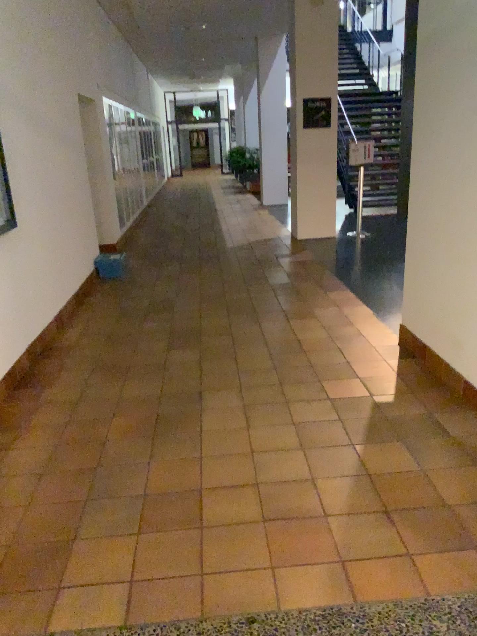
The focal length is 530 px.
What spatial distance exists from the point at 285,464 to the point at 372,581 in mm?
753

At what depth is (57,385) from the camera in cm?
349

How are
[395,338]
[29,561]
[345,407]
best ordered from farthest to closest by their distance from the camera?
1. [395,338]
2. [345,407]
3. [29,561]

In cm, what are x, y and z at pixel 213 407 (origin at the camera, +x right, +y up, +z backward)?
(-14, -57, -311)

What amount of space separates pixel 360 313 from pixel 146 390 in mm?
2088

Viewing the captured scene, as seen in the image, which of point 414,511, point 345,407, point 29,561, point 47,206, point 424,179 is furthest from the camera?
point 47,206

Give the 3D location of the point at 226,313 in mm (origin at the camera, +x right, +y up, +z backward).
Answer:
(-104, -18, -4809)

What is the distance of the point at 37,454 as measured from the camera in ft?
8.88

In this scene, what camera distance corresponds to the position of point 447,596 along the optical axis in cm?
174

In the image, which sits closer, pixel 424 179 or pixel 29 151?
pixel 424 179

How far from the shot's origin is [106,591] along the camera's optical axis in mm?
1821

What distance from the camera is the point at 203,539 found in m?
2.04

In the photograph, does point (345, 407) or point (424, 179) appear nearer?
point (345, 407)

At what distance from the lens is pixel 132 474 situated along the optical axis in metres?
2.48

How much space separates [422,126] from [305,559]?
2630mm

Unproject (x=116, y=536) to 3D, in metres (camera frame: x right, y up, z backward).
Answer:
(-0.48, -0.89, -2.09)

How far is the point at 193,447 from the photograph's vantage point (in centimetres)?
269

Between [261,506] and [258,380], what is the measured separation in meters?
1.28

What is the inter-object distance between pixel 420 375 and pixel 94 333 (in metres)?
2.61

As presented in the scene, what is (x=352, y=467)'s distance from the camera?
2441 mm

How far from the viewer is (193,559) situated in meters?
1.95

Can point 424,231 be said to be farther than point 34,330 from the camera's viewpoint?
No

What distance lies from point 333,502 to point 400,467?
41cm
